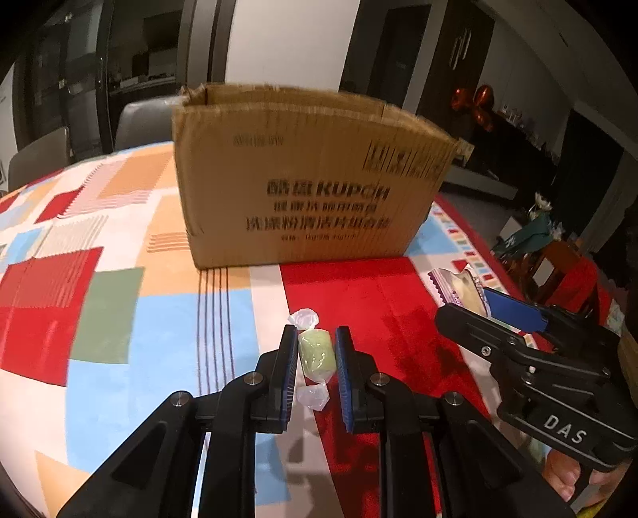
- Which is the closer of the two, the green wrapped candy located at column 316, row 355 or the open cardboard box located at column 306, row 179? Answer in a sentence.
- Weighing the green wrapped candy located at column 316, row 355 against the open cardboard box located at column 306, row 179 for camera distance, the nearer is the green wrapped candy.
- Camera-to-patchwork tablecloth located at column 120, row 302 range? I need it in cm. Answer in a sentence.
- The patchwork tablecloth located at column 120, row 302 has a depth from the camera of 17.6 cm.
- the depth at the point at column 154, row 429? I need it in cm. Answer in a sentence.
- The image puts the point at column 154, row 429 at a depth of 5.0 cm.
